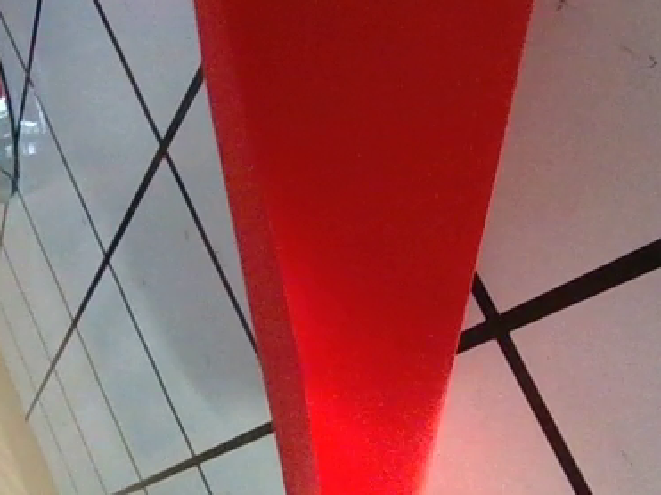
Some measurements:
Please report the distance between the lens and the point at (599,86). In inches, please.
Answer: 4.4in
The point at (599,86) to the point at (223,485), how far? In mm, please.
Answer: 227mm
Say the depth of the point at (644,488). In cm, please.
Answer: 12.4cm
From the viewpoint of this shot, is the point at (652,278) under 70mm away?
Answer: nope
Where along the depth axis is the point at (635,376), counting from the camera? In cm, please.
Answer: 12.0cm
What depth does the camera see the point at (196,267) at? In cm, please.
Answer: 24.4cm
